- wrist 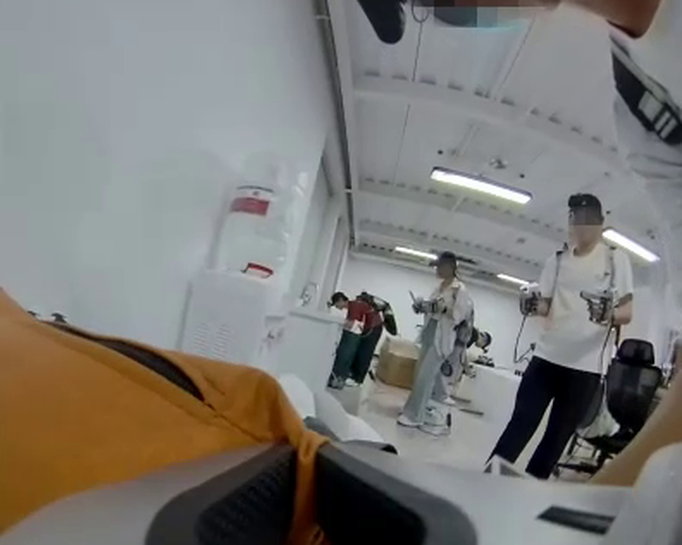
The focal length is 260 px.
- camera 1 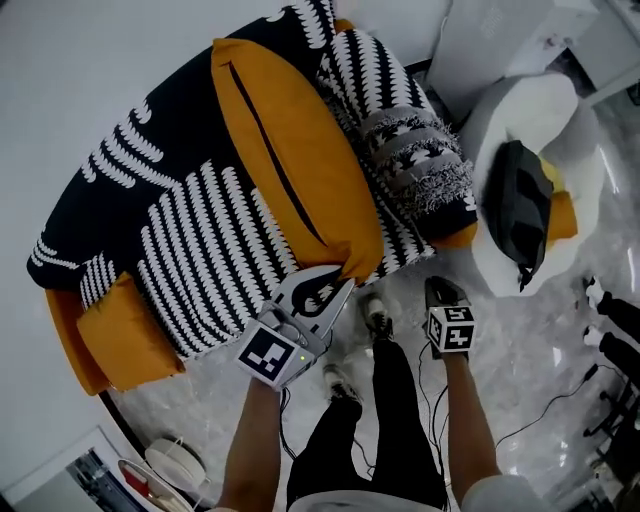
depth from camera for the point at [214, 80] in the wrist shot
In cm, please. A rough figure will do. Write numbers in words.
sixty-eight centimetres
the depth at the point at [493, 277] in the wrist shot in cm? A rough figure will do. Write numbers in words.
four hundred fifty-seven centimetres
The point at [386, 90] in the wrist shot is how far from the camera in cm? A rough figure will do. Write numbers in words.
two hundred five centimetres
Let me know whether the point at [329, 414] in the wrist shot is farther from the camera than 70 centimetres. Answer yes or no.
yes
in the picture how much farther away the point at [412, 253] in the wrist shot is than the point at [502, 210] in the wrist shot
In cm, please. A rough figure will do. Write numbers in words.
ninety centimetres
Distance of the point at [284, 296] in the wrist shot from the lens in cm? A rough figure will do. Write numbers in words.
ninety-two centimetres
